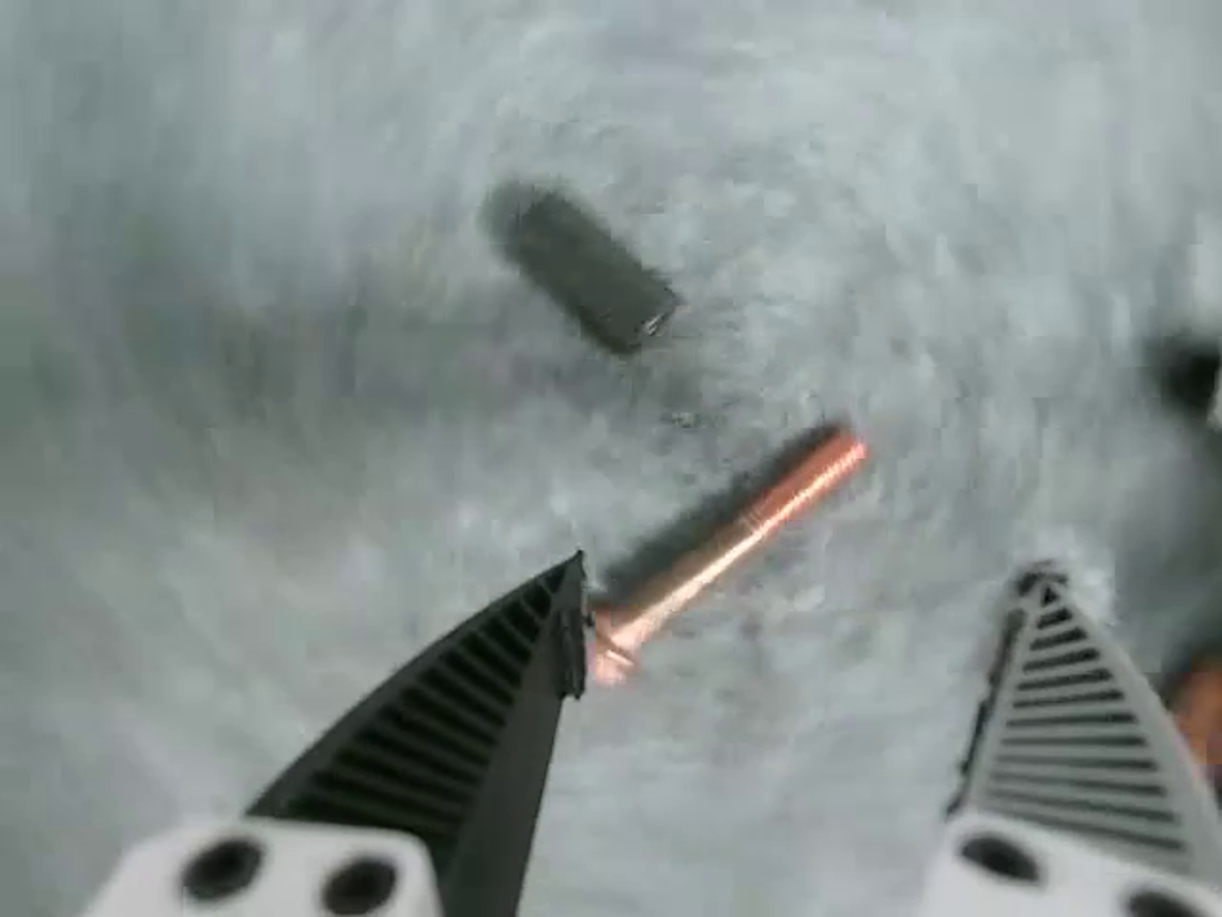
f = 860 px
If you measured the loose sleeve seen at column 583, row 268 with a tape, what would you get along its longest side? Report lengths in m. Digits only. 0.05
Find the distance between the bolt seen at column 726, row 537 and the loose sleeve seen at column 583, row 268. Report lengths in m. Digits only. 0.06
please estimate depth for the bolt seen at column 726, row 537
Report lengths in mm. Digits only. 179
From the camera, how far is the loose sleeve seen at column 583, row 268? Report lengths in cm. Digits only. 17
